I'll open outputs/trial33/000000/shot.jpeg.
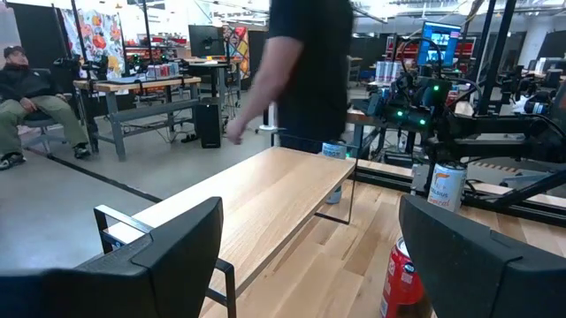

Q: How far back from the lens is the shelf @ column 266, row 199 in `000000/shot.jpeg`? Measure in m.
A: 0.4
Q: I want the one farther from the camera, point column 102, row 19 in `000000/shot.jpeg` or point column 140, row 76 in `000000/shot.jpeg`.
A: point column 102, row 19 in `000000/shot.jpeg`
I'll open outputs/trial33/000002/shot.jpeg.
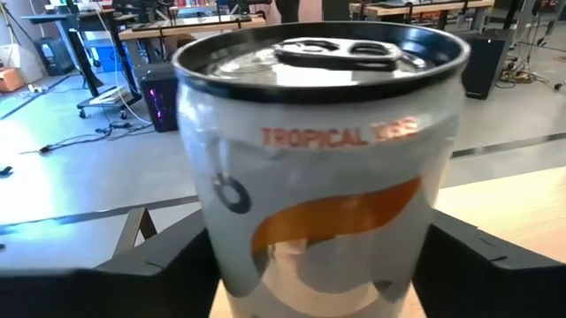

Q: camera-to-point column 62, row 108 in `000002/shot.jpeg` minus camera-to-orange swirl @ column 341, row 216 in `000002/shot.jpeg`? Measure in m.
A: 3.2
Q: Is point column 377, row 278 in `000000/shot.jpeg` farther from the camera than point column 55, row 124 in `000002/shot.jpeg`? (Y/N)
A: N
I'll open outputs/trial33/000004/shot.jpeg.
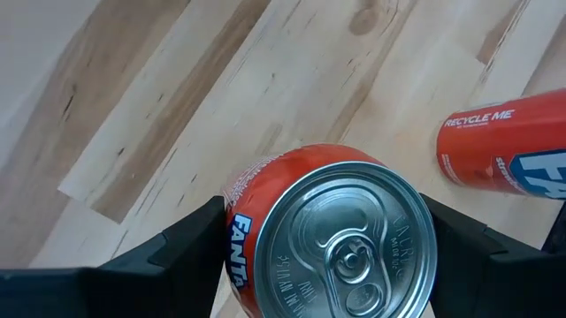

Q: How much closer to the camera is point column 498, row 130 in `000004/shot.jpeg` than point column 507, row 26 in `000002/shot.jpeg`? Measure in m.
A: 3.4
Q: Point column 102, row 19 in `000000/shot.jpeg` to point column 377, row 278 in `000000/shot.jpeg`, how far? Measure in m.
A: 5.5
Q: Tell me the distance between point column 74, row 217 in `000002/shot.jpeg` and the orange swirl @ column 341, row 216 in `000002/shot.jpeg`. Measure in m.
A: 2.2
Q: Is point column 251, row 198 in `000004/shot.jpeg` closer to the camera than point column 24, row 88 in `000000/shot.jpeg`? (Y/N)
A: Y
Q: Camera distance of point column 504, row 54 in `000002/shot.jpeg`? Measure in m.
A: 2.8
